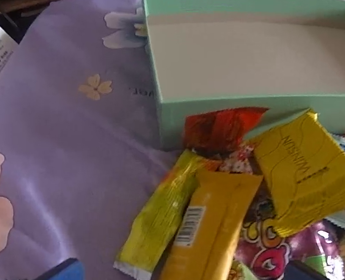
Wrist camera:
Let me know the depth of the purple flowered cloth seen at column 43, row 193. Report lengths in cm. roughly 25.3 cm
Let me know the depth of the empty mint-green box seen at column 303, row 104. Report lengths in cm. roughly 25.9 cm
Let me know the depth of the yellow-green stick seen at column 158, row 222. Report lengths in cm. roughly 21.6 cm
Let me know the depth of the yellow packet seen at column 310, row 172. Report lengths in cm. roughly 19.2 cm
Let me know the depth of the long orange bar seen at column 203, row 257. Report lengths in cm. roughly 18.5 cm
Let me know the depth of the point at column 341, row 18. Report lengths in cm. roughly 45.0 cm
